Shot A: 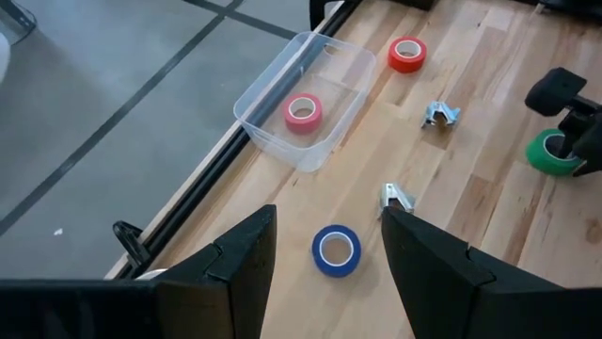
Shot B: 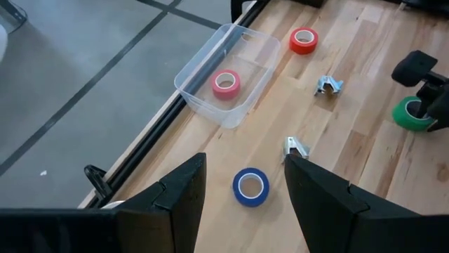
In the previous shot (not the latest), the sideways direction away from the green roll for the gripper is left.
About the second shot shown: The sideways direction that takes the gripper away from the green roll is left.
